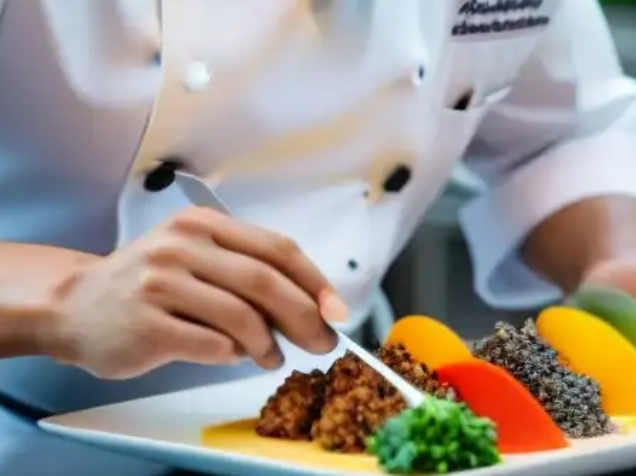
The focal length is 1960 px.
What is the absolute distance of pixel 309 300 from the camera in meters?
1.33

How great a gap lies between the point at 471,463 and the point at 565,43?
3.60 feet

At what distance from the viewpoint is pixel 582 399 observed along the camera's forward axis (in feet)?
4.47

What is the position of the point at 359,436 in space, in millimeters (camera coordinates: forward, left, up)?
(1300, -27, -131)

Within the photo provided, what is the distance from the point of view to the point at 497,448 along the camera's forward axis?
49.9 inches

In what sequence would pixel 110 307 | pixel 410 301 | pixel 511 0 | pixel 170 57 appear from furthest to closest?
1. pixel 410 301
2. pixel 511 0
3. pixel 170 57
4. pixel 110 307

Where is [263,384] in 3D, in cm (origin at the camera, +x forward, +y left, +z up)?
(155, 4, -11)

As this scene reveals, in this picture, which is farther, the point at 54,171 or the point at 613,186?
the point at 613,186

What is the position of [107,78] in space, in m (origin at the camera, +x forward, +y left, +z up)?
(1.80, 0.19, 0.15)

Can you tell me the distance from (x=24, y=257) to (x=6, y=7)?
339mm

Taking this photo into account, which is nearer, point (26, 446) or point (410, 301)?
point (26, 446)

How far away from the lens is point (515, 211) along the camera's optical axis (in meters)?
2.27

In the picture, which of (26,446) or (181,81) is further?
(181,81)

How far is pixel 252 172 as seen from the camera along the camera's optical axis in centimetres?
187

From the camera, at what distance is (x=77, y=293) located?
1.42 meters

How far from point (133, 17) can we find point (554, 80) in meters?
0.62

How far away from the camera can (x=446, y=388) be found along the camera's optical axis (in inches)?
52.4

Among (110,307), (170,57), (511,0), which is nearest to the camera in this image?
(110,307)

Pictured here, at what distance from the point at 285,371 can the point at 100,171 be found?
32cm

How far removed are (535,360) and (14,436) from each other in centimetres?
43

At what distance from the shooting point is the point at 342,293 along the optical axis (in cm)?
195

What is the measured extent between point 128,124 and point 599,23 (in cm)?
72

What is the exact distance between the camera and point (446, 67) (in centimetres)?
203
